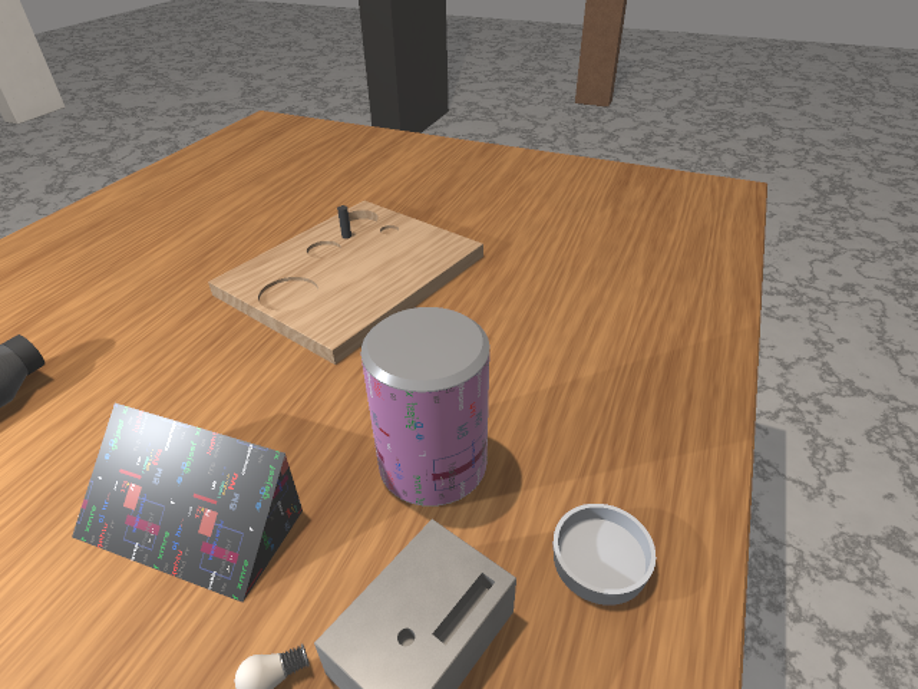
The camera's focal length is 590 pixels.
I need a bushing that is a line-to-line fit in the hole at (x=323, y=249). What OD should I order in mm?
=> 35
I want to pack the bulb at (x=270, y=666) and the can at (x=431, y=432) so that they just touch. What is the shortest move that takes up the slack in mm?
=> 103
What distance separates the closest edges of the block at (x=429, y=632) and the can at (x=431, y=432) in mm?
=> 31
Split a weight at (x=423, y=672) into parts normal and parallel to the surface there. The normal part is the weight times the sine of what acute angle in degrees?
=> 90
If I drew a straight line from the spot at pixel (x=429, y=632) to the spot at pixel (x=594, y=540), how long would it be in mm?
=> 123
